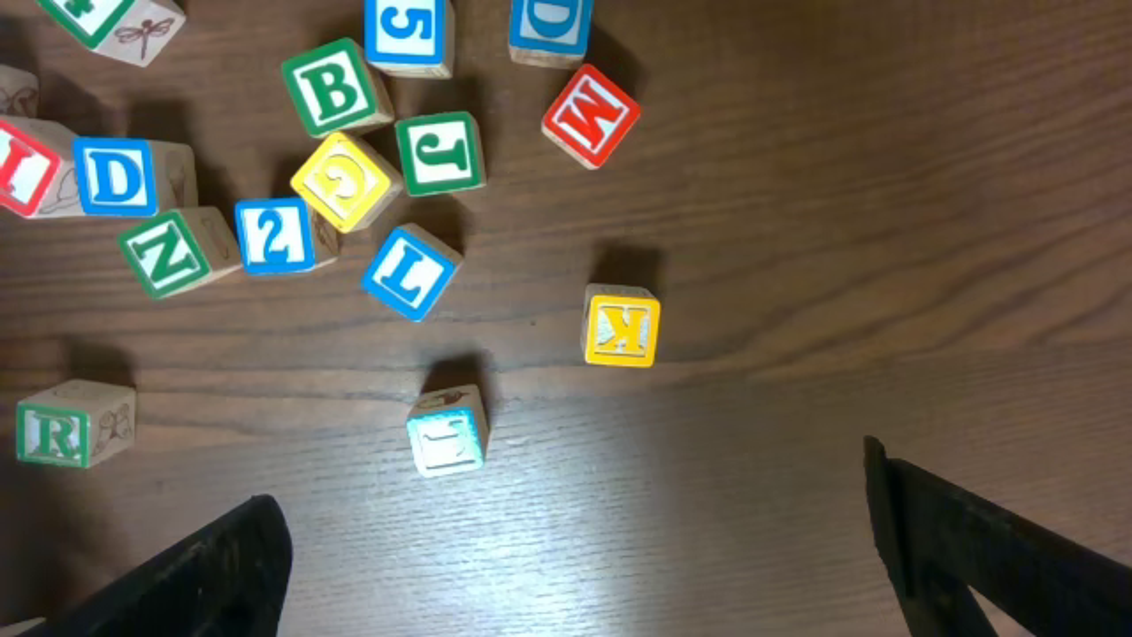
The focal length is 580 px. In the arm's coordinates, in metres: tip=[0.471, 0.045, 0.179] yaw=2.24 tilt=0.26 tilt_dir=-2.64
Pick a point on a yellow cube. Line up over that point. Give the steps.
Yellow cube: pixel (347, 183)
Spot straight below the gripper: (545, 323)
Error right in the image ≈ -0.079 m
Error up in the image ≈ 0.064 m
Image right, in the arm's axes = (cos(yaw), sin(yaw)) = (cos(2.24), sin(2.24)) = (-0.620, 0.784)
Image up, in the arm's axes = (-sin(yaw), cos(yaw)) = (-0.784, -0.620)
Move = error right * image right + error up * image up = -0.079 * (-0.620, 0.784) + 0.064 * (-0.784, -0.620) = (-0.001, -0.102) m
Target = tip + move = (0.471, 0.045) + (-0.001, -0.102) = (0.470, -0.057) m
Distance to move = sqrt((-0.001)^2 + (-0.102)^2) = 0.102 m
Already lined up (within 0.02 m)? 0.102 >= 0.02, so no
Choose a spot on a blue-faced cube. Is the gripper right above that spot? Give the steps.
Blue-faced cube: pixel (446, 423)
Spot straight below the gripper: (545, 323)
Error right in the image ≈ -0.044 m
Error up in the image ≈ -0.039 m
Image right, in the arm's axes = (cos(yaw), sin(yaw)) = (cos(2.24), sin(2.24)) = (-0.620, 0.784)
Image up, in the arm's axes = (-sin(yaw), cos(yaw)) = (-0.784, -0.620)
Move = error right * image right + error up * image up = -0.044 * (-0.620, 0.784) + (-0.039) * (-0.784, -0.620) = (0.058, -0.010) m
Target = tip + move = (0.471, 0.045) + (0.058, -0.010) = (0.529, 0.035) m
Distance to move = sqrt(0.058^2 + (-0.010)^2) = 0.059 m
Lined up (within 0.02 m)? 0.059 >= 0.02, so no
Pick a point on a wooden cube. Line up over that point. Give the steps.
Wooden cube: pixel (76, 422)
Spot straight below the gripper: (545, 323)
Error right in the image ≈ -0.205 m
Error up in the image ≈ -0.038 m
Image right, in the arm's axes = (cos(yaw), sin(yaw)) = (cos(2.24), sin(2.24)) = (-0.620, 0.784)
Image up, in the arm's axes = (-sin(yaw), cos(yaw)) = (-0.784, -0.620)
Move = error right * image right + error up * image up = -0.205 * (-0.620, 0.784) + (-0.038) * (-0.784, -0.620) = (0.157, -0.137) m
Target = tip + move = (0.471, 0.045) + (0.157, -0.137) = (0.628, -0.092) m
Distance to move = sqrt(0.157^2 + (-0.137)^2) = 0.208 m
Already lined up (within 0.02 m)? 0.208 >= 0.02, so no
